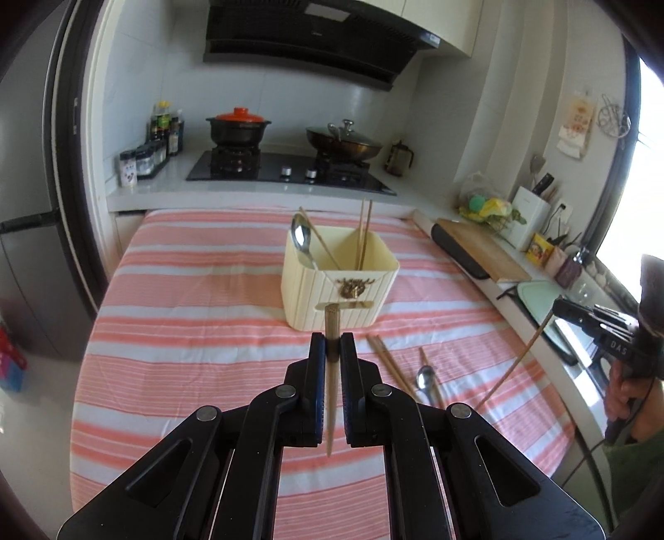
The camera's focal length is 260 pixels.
what is distance between point <394, 375> and point <246, 156>
I need it in millimeters.

840 mm.

Could you estimate how far point <345, 267> is from the camera, in millimeters?

479 mm.

Tell me how far into the scene point <394, 375> sits, measured from the camera. I need it in millimeters.

367 mm.

